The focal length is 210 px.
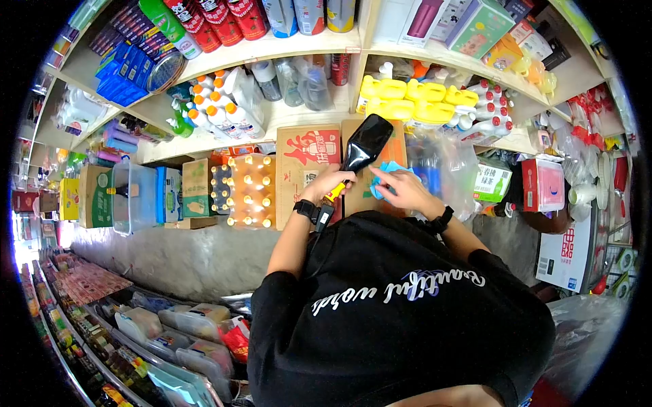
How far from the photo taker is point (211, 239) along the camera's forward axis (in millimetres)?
1334

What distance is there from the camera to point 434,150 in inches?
25.14

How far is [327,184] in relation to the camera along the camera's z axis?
1.635 feet

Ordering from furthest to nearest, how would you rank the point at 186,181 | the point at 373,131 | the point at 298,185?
the point at 186,181 > the point at 298,185 > the point at 373,131

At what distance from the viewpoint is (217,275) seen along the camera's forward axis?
1315 mm

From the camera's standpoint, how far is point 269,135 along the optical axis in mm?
750

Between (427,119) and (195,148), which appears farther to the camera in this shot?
(195,148)

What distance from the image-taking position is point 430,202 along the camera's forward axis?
1.398 ft

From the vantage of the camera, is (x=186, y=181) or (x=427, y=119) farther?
(x=186, y=181)

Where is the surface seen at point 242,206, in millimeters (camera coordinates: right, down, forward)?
(-326, 14, 744)

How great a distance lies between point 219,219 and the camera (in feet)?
4.459

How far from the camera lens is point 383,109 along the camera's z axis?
21.86 inches

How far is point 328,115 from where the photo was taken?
74.3 cm

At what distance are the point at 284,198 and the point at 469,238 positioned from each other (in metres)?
0.485

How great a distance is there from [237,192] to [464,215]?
2.596ft

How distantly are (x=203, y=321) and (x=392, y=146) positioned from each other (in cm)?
136.8

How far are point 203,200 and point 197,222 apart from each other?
0.977 ft

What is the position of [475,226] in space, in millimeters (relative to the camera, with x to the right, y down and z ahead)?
(1023, 163, 1178)

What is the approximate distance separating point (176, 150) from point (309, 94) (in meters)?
0.637

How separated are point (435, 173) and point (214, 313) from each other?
1.422 m

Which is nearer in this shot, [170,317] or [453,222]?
[453,222]

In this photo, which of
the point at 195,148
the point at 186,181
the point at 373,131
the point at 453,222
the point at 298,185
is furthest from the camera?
the point at 186,181

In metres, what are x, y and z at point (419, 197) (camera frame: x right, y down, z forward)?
(0.201, -0.013, 0.429)
